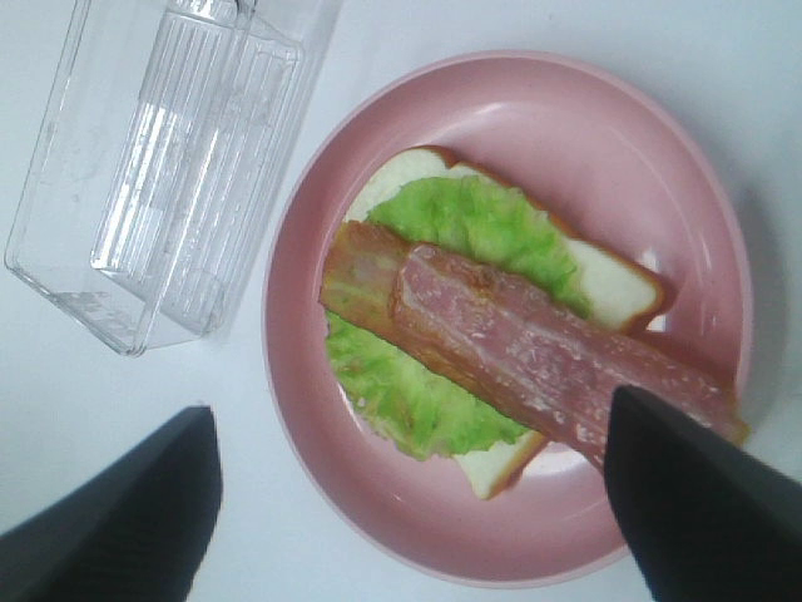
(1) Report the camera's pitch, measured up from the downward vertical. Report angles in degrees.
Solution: 30
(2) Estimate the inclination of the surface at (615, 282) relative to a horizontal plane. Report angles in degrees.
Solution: 7
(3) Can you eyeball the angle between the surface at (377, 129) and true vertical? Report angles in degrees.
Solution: 34
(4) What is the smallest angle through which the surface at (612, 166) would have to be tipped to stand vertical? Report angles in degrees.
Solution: 77
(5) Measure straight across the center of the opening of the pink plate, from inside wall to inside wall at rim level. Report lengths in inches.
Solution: 8
